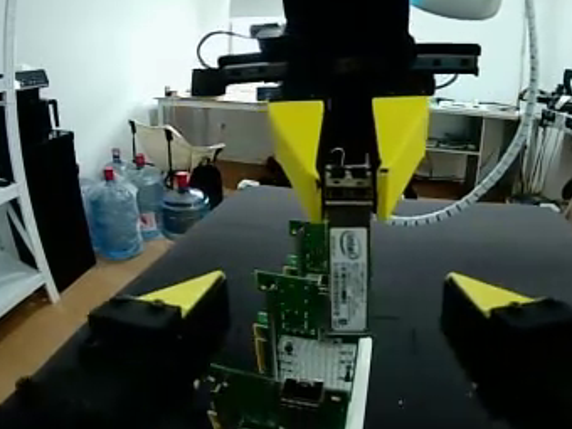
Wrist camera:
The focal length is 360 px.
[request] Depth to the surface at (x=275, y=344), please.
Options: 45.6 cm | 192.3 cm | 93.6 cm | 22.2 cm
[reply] 22.2 cm
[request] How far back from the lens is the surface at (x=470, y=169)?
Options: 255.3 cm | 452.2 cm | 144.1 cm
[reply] 255.3 cm
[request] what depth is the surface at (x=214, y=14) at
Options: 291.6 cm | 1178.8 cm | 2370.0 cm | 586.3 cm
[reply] 291.6 cm
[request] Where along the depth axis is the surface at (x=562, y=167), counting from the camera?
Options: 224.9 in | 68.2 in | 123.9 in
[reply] 68.2 in
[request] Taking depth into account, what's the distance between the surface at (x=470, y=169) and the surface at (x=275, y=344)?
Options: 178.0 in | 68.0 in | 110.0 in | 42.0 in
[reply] 110.0 in
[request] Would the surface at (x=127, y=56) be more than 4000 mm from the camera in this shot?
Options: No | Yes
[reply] No
